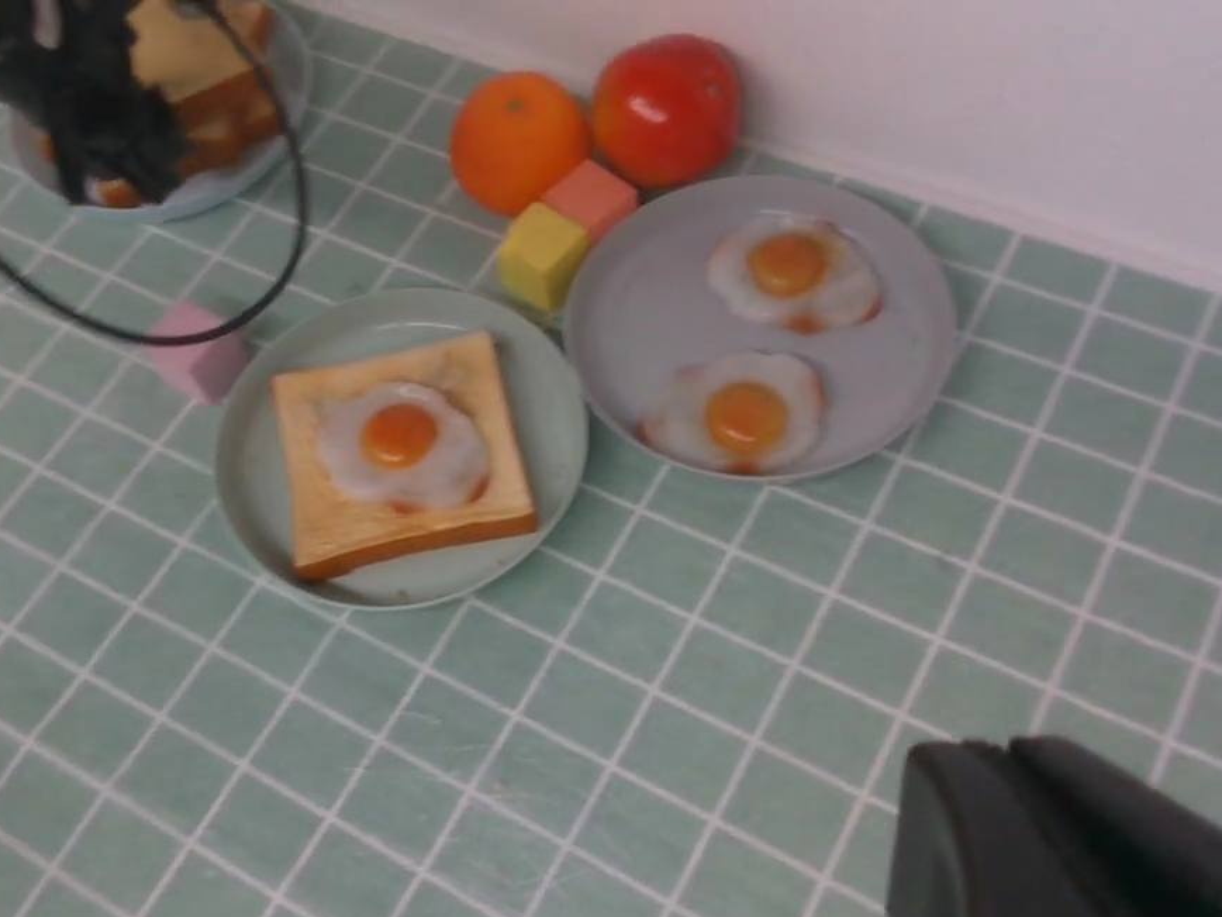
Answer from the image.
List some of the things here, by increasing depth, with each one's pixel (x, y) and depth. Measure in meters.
- bread slice: [335, 535], 0.611 m
- fried egg: [751, 413], 0.622 m
- fried egg: [403, 445], 0.624 m
- green plate: [545, 393], 0.647 m
- red apple: [668, 110], 0.655 m
- yellow cube: [541, 255], 0.659 m
- fried egg: [798, 275], 0.659 m
- pink cube: [207, 372], 0.670 m
- gray plate: [642, 309], 0.671 m
- pink cube: [591, 197], 0.673 m
- orange fruit: [517, 135], 0.676 m

